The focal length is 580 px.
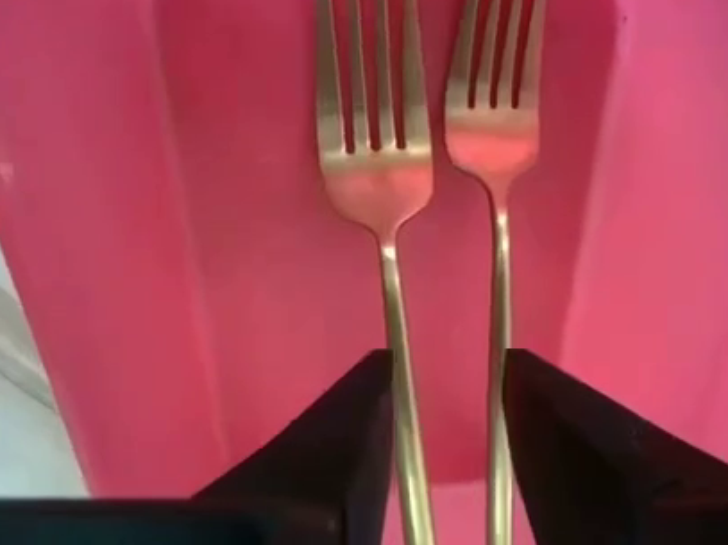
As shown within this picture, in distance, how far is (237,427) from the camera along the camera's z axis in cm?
18.3

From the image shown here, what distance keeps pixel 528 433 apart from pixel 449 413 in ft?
0.330

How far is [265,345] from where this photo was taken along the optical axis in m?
0.170

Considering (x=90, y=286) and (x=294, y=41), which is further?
(x=294, y=41)

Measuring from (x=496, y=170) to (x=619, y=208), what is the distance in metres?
0.041

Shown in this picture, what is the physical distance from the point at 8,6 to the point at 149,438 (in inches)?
3.50

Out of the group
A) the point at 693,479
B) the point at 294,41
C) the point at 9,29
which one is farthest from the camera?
the point at 294,41

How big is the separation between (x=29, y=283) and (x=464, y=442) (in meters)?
0.148

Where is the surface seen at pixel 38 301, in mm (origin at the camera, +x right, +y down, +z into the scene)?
(-46, 4, 85)

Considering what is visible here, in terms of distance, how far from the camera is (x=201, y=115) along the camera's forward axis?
13.9 centimetres

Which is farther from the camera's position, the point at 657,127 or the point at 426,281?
the point at 426,281

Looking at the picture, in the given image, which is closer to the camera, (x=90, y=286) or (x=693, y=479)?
(x=693, y=479)

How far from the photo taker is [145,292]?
0.446 feet

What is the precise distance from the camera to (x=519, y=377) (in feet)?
0.306

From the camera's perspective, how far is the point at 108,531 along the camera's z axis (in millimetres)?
35

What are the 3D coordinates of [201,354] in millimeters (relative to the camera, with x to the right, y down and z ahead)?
(-46, 23, 168)

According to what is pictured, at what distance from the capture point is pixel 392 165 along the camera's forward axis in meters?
0.134

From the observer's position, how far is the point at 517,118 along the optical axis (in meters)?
0.135

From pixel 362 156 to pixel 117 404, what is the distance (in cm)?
7.2

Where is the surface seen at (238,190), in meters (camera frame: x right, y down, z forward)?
(-0.031, -0.021, 0.148)

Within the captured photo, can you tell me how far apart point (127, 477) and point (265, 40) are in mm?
97

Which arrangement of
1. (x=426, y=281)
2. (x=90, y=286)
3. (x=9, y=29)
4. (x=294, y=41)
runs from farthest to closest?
(x=426, y=281) > (x=294, y=41) > (x=90, y=286) > (x=9, y=29)

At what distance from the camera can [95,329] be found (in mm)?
104
